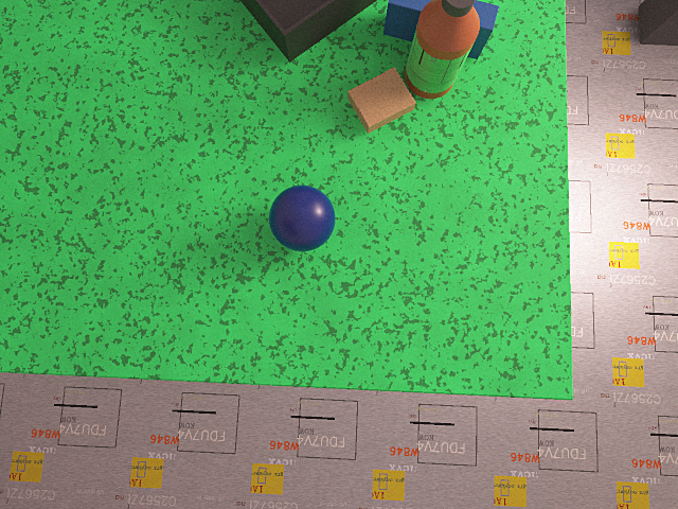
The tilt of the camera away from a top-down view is 7 degrees.
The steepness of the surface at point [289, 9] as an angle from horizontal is 0 degrees.
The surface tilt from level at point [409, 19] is 90 degrees.
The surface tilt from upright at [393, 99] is 90 degrees.
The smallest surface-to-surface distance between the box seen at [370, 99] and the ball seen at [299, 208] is 101 millimeters.
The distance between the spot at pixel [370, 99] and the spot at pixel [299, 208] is 175 millimeters.
